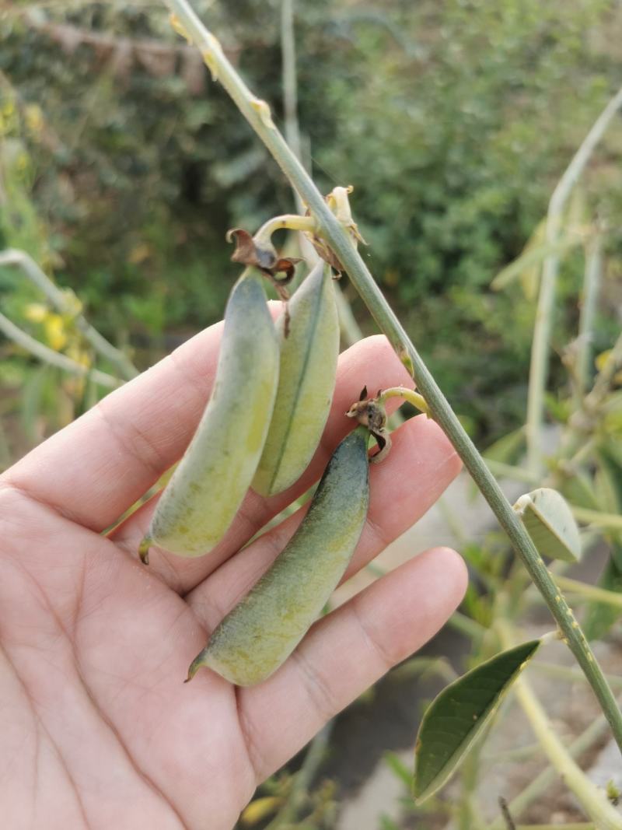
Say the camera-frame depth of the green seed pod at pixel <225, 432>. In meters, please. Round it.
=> 0.21 metres
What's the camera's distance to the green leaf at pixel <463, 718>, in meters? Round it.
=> 0.23 metres
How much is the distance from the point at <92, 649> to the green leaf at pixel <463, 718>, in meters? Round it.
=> 0.09 metres
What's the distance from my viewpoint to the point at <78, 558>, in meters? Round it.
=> 0.27 metres
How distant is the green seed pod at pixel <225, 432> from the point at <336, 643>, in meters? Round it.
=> 0.08 metres
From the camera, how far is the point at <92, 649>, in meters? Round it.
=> 0.27 metres
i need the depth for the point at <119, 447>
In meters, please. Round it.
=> 0.28 metres
